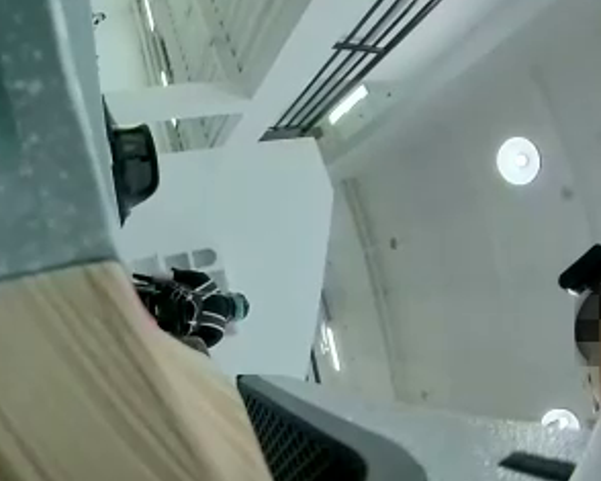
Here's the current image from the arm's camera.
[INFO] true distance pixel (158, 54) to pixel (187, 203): 12.5 ft
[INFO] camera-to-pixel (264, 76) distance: 8.0 ft
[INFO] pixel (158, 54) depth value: 15.8 ft
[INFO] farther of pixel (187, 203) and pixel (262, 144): Pixel (262, 144)
